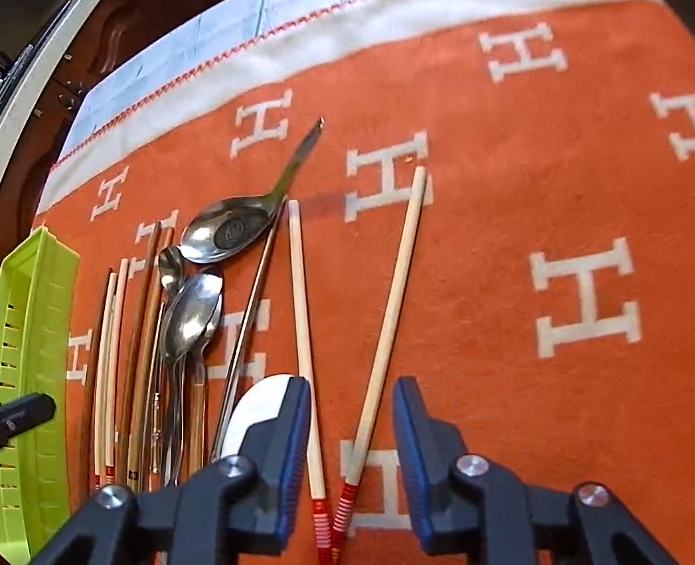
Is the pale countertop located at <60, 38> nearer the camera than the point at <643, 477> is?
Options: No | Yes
No
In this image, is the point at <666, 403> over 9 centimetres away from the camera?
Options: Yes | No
Yes
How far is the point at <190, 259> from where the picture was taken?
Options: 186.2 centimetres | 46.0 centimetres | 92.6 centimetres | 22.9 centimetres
22.9 centimetres
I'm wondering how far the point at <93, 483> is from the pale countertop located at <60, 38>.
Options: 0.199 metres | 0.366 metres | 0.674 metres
0.674 metres
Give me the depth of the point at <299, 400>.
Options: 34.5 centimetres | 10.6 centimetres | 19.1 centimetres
10.6 centimetres
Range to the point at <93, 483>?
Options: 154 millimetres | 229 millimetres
229 millimetres
